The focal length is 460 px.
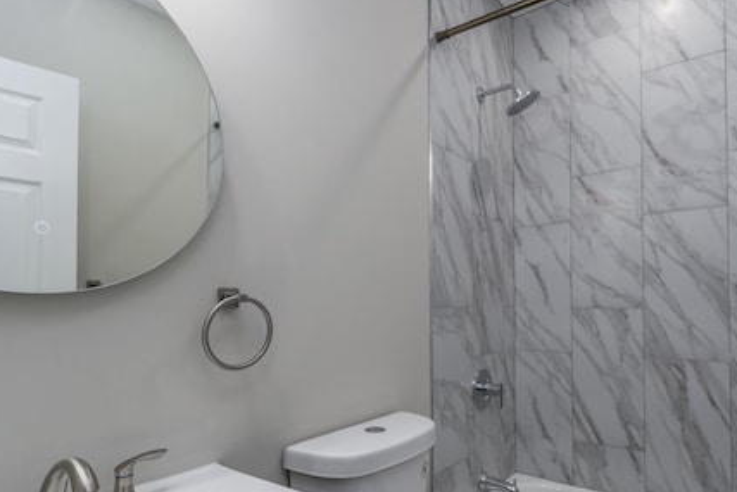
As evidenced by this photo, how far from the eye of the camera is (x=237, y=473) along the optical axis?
37.3 inches

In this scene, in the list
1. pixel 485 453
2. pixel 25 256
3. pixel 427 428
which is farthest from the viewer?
pixel 485 453

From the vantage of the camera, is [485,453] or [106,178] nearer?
[106,178]

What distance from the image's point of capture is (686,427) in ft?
5.29

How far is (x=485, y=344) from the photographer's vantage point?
1.93 m

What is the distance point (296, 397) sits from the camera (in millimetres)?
1178

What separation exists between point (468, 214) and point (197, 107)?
1.15 m

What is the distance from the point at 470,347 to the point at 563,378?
0.52 metres

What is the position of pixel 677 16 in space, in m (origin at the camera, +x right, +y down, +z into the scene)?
(1.26, -0.92, 1.82)

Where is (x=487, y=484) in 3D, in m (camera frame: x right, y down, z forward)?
(0.48, 0.96, 1.72)

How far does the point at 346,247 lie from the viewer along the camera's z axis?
1.37 metres

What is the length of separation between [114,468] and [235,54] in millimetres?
893

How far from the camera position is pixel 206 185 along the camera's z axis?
1.06 metres

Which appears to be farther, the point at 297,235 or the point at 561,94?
the point at 561,94

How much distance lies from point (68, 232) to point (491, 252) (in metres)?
1.58

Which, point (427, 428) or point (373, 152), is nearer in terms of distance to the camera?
point (427, 428)

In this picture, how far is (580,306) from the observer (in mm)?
1942

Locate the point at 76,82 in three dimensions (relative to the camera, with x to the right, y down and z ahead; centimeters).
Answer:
(-50, -28, 92)

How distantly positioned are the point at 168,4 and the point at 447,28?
1169 millimetres

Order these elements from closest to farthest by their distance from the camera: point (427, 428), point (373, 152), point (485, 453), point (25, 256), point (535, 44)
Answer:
point (25, 256) → point (427, 428) → point (373, 152) → point (485, 453) → point (535, 44)

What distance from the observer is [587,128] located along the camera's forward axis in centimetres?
201

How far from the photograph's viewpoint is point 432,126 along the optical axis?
1.75 m

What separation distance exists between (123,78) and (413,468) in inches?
42.9
